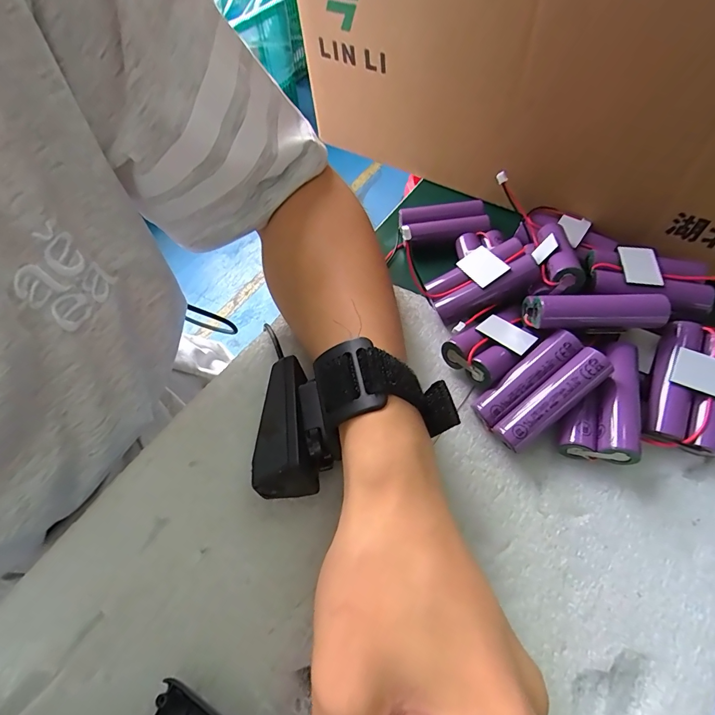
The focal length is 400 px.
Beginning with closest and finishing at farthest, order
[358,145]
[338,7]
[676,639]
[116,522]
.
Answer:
[676,639] → [116,522] → [338,7] → [358,145]

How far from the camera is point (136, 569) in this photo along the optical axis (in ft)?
0.64

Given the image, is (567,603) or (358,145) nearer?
(567,603)

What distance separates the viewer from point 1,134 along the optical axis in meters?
0.16

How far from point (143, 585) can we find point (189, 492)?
4.5cm

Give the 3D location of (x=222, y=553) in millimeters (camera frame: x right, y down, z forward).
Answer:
(-66, 97, 196)

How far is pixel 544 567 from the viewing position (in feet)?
0.61

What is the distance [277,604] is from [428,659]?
9.5 centimetres

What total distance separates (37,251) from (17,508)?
0.465 ft

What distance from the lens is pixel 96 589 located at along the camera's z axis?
0.622 ft

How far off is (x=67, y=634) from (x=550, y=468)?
0.24 m

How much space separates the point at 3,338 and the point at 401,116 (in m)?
0.31

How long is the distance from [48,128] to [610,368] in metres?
0.28

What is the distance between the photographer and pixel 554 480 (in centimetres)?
20.6

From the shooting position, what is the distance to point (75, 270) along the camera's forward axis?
0.20m

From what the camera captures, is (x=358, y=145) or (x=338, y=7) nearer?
(x=338, y=7)

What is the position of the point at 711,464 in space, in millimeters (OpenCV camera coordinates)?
(185, 56, 206)

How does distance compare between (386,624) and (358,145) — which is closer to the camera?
(386,624)

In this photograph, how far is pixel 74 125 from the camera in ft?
0.56

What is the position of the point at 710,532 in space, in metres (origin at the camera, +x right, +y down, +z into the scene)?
(0.167, 0.083, 0.187)

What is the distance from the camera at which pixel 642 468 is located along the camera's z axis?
0.20 meters

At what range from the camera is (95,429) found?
243 mm

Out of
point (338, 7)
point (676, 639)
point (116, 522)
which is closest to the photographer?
point (676, 639)
